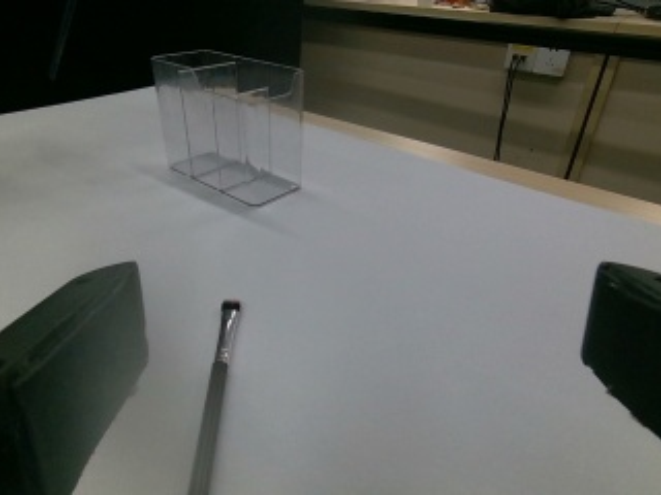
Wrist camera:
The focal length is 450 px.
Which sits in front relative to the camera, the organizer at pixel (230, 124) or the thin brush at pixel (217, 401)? The nearer one is the thin brush.
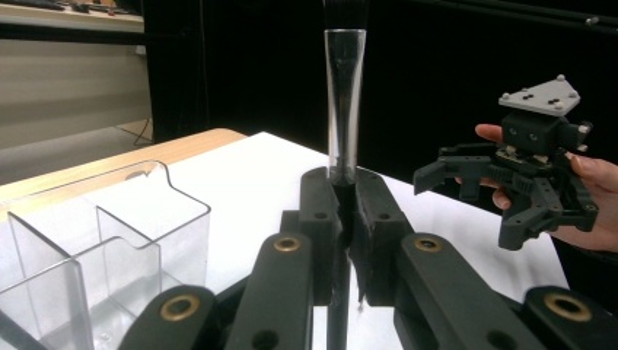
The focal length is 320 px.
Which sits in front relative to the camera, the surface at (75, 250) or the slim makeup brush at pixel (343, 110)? The nearer one is the slim makeup brush at pixel (343, 110).
